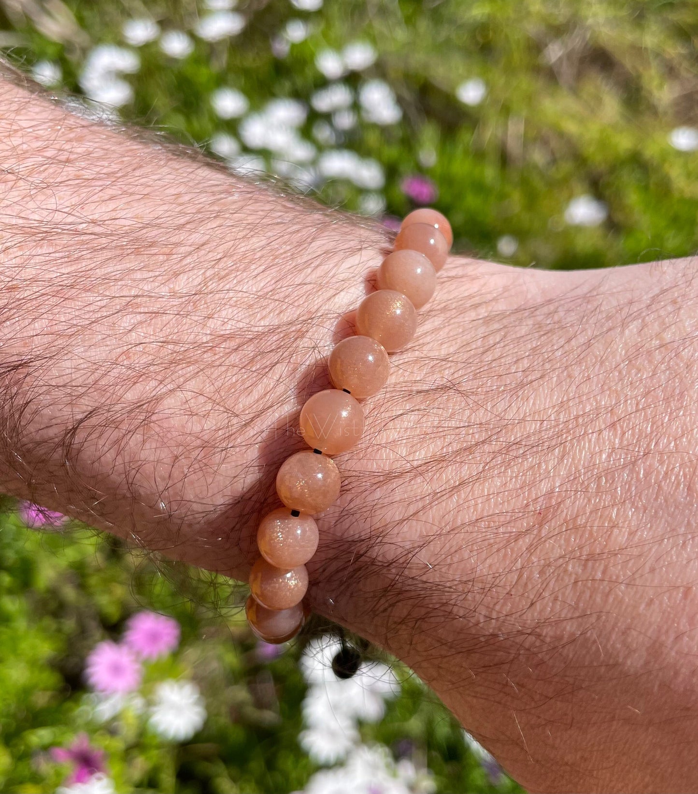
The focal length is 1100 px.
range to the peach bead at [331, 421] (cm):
13.7
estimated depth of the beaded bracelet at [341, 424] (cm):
13.7
